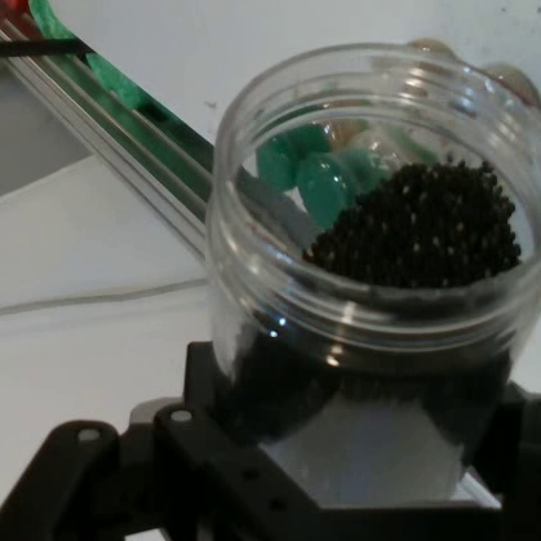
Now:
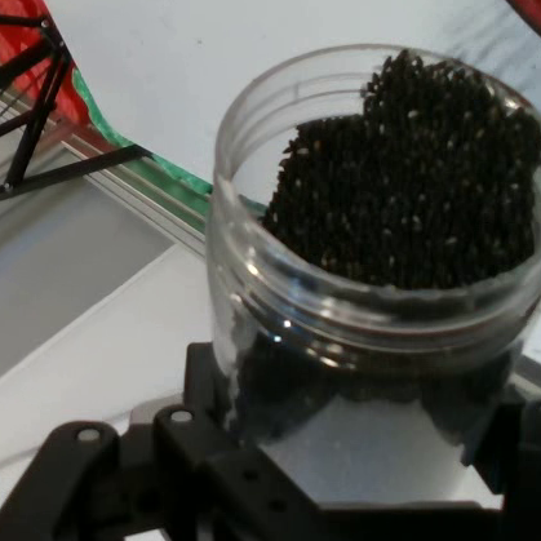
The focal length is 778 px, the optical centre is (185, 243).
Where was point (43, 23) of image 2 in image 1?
out of view
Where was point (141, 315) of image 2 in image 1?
[43, 217]
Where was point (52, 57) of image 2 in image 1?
out of view
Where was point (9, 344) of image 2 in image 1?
out of view
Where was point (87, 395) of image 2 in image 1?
out of view
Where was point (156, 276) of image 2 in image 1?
[66, 183]
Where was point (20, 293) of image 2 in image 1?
out of view
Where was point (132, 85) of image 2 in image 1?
out of view
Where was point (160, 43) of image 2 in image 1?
out of view
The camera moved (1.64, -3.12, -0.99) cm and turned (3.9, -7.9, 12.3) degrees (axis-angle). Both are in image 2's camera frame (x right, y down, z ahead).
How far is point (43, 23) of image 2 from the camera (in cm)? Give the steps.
Match in image 1: out of view, so can't triangulate
Depth ≈ 90.6 cm
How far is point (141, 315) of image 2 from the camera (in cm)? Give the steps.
Match in image 1: (43, 217)
Lens distortion: small
Without the rotation = (43, 217) rotated by (-3.9, 7.9, -12.3) degrees = (154, 289)
Parallax in y = 289 - 315 = -26 px
Pixels from centre = 289 - 243 = 46 px
Depth = (focal length × move down - pixels from centre × move ahead) / parallax = (778 × (-3.12) - 46 × (-0.99)) / (-26) = (-2427.36 - (-45.54)) / (-26) = -2381.82 / (-26) = 91.6 cm
